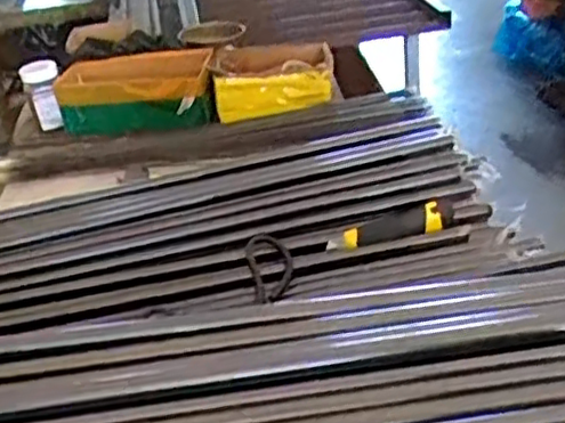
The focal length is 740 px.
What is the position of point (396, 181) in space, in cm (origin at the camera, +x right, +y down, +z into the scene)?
(14.7, -3.8, 95.2)

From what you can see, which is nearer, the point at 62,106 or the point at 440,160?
the point at 440,160

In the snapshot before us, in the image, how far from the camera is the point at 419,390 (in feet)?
2.025

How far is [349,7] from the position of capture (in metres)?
2.137

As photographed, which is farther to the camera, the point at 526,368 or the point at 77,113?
the point at 77,113

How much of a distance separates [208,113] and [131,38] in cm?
24.2

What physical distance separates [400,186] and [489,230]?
0.129 meters

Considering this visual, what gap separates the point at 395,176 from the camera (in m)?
0.959

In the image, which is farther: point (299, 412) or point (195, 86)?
point (195, 86)

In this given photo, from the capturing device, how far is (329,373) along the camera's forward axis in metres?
0.644

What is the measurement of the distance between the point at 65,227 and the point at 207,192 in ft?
0.604

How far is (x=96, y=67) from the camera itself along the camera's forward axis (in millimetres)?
1315

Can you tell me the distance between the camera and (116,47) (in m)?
1.383

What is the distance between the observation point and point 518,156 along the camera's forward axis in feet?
8.295

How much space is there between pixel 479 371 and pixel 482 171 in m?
0.385

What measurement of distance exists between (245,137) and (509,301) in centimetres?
64.6

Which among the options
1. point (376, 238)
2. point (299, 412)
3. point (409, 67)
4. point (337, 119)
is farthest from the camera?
point (409, 67)

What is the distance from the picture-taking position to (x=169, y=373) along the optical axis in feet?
2.248

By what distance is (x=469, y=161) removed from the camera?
95.6cm

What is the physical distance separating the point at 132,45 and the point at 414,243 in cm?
75.9

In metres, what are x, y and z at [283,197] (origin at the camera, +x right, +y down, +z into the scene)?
(0.002, -0.018, 0.960)

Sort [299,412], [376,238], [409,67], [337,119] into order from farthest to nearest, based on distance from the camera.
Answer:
[409,67] > [337,119] > [376,238] > [299,412]

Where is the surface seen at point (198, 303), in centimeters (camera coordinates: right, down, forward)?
(-9.4, 10.3, 82.8)
